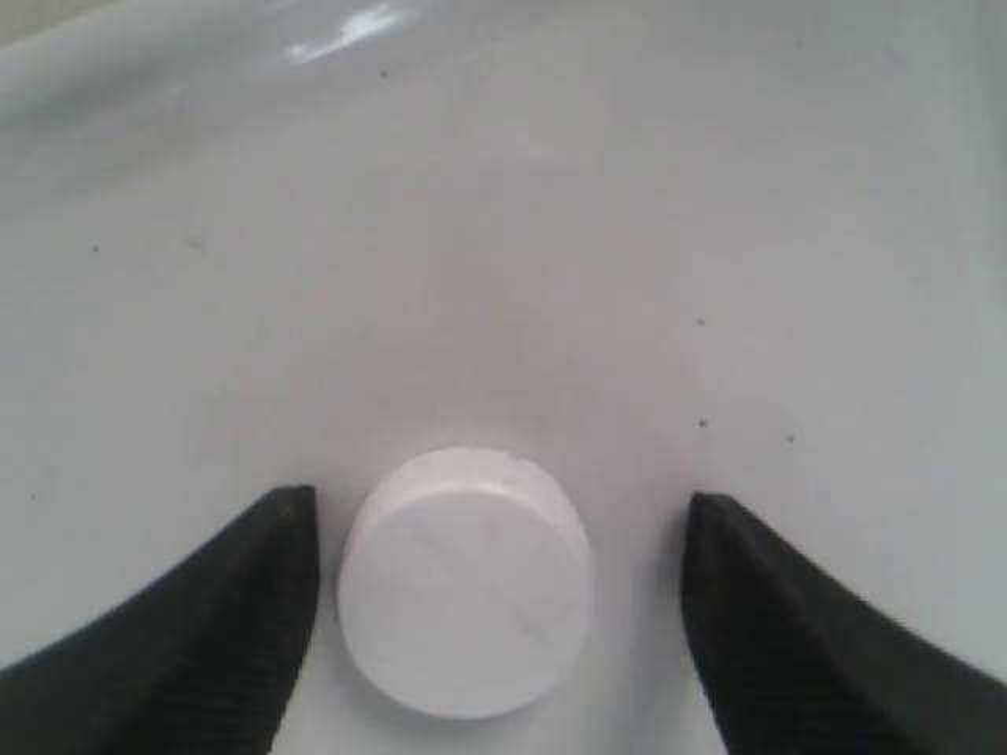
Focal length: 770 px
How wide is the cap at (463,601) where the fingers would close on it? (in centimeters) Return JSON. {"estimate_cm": 3.6}
